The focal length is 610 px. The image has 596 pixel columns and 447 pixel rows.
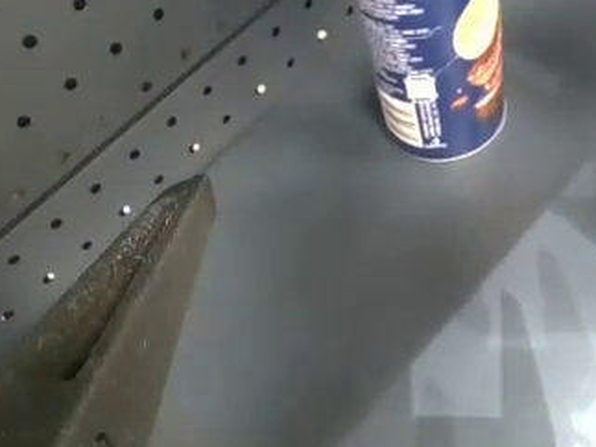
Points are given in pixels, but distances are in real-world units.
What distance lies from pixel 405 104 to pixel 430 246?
0.068m

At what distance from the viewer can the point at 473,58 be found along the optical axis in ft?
0.815

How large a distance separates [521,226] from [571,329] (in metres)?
0.055

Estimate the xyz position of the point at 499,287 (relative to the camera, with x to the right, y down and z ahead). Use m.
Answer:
(0.091, 0.029, 0.262)

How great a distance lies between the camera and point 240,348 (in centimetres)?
28.5

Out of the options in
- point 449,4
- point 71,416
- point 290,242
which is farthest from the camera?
point 290,242

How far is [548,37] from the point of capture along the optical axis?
330 millimetres

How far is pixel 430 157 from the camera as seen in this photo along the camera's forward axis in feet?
0.995

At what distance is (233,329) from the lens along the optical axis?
29.0 centimetres

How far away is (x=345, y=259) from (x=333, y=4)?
0.155 metres

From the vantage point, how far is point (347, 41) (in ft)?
1.171

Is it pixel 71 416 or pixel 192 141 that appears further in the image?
pixel 192 141

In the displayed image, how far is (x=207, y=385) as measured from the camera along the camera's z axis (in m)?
0.280

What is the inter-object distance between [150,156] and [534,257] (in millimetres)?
205

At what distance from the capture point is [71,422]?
0.251 ft

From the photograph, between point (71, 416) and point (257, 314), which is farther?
point (257, 314)

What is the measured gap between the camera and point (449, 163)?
302 mm

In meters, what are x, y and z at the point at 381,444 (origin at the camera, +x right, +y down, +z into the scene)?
(0.034, 0.090, 0.244)

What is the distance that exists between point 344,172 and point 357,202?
0.020 meters

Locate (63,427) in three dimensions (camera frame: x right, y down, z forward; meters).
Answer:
(-0.027, 0.024, 0.075)

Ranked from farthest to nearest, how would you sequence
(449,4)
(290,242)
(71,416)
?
(290,242) > (449,4) > (71,416)

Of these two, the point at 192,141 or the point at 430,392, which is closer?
the point at 430,392

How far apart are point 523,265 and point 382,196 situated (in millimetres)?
78
